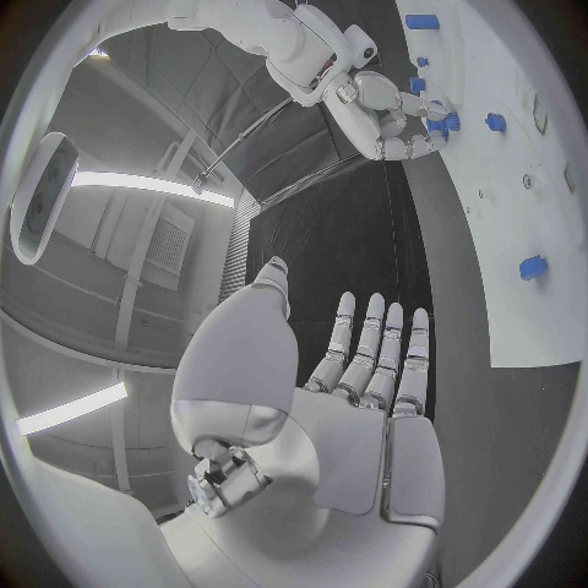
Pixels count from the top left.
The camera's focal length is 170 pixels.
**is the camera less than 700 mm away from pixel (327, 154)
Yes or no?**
no

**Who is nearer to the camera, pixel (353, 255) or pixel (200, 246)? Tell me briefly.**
Pixel (353, 255) is nearer the lens.

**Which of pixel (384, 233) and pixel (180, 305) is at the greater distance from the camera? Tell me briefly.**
Probably pixel (180, 305).

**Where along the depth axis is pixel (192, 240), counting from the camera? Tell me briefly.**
Maybe 2060 mm.

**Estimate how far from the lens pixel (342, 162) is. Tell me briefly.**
The camera is 1054 mm from pixel (342, 162).

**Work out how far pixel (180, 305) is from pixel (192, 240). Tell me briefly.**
Around 747 mm.

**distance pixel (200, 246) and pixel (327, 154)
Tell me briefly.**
Somewhere around 1931 mm.

